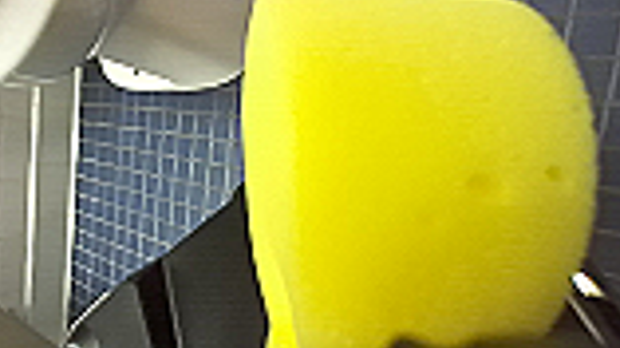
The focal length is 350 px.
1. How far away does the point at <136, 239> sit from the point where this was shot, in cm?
About 87.4 cm.
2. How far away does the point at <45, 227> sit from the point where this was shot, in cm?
About 92.7 cm.
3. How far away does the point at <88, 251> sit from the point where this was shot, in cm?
About 97.4 cm.
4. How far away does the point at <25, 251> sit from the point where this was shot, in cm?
About 89.4 cm.
